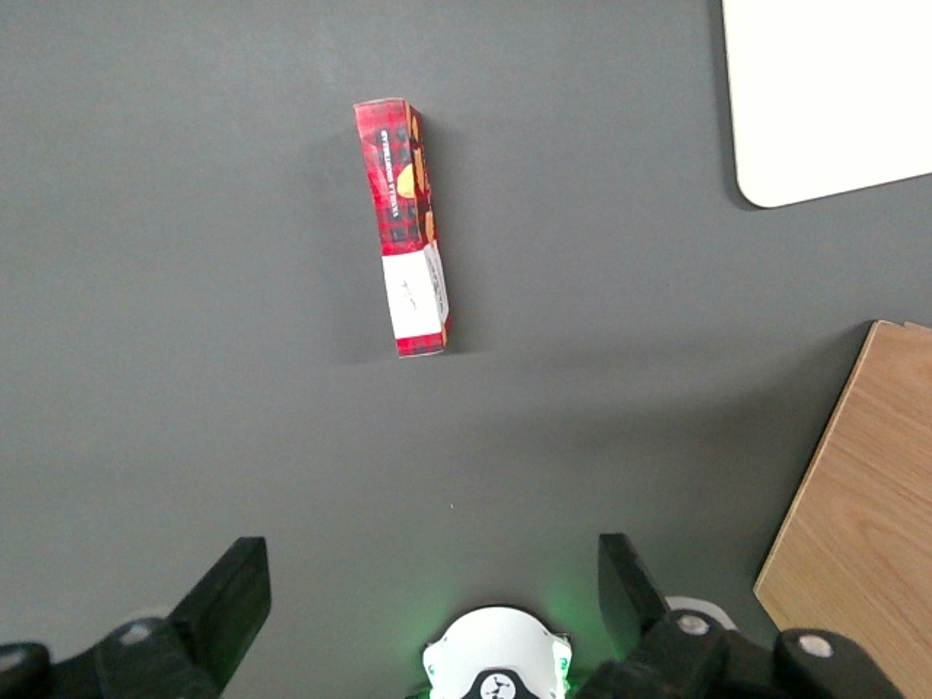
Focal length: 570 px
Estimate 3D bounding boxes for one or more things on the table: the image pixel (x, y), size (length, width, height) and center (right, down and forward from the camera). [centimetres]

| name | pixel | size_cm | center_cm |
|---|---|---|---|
| red plaid box | [389, 130] | [21.1, 4.9, 10.2] | [-5.1, -11.1, 52.5] |

